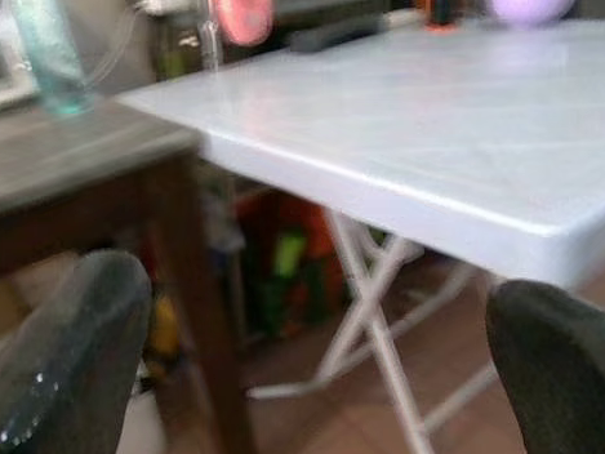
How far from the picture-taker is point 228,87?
0.811 metres

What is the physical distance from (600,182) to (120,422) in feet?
1.283

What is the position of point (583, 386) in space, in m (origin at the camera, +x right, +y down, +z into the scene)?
(0.039, 0.022, 0.072)

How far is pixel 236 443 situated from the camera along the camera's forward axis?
0.889 metres

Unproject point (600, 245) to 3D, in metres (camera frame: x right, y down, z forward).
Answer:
(0.197, 0.013, 0.351)

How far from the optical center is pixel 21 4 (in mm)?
706

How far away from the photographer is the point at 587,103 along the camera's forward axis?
0.546 meters

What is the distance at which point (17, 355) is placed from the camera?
6.3 centimetres

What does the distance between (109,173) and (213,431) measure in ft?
1.655

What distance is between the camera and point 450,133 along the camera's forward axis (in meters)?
0.505

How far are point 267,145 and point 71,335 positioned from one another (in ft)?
1.587

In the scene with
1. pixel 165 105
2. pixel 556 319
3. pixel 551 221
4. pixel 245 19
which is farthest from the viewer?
pixel 245 19

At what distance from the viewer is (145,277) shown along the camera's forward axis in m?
0.097

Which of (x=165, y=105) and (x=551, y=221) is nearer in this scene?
(x=551, y=221)

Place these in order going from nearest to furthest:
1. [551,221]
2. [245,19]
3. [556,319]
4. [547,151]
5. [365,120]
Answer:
[556,319] < [551,221] < [547,151] < [365,120] < [245,19]

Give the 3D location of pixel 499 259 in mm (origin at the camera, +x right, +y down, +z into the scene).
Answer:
(132, 22, 353)

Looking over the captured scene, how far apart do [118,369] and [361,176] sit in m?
0.372

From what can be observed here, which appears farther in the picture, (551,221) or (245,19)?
(245,19)

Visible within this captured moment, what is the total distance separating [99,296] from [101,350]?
11 mm

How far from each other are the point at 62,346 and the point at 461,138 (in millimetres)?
467

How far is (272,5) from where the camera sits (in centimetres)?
96.1

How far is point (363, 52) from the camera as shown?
2.998ft
